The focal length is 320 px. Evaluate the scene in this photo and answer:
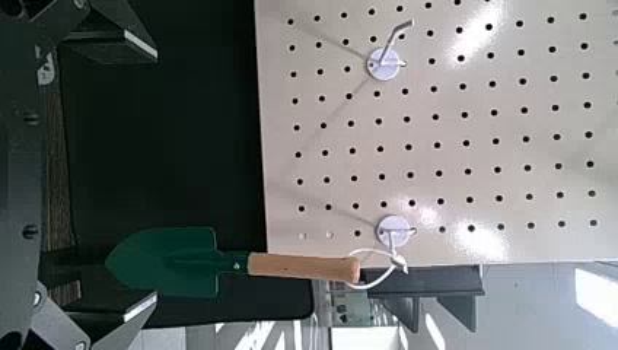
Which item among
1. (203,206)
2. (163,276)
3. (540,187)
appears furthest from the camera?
(203,206)

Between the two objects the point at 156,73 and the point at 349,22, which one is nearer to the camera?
the point at 349,22

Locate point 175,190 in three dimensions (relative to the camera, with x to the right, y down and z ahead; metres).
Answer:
(-0.161, 0.016, 0.377)

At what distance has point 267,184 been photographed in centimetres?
34.2

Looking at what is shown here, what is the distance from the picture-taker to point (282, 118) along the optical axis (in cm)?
34.1

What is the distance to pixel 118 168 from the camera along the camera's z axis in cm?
38.5

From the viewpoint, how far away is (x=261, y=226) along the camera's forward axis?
36.5cm

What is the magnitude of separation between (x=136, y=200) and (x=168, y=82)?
14.9 cm

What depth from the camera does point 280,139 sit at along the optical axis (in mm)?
341

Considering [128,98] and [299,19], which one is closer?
[299,19]

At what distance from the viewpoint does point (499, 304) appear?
1363 mm

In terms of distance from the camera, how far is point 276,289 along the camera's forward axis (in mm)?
389

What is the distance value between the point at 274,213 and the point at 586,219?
31.2 cm

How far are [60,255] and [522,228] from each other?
52.2cm

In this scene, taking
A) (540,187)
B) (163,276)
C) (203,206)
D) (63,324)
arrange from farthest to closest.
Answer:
1. (203,206)
2. (540,187)
3. (163,276)
4. (63,324)

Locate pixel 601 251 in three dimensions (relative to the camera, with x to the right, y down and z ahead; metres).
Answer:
(0.284, 0.073, 0.305)

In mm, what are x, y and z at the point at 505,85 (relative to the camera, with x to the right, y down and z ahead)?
(196, -92, 314)

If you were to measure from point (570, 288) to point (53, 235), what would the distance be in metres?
1.774

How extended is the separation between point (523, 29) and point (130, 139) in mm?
451

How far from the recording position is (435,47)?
322 mm

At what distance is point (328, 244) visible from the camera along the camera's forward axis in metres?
0.335

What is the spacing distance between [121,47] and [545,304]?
5.741 ft
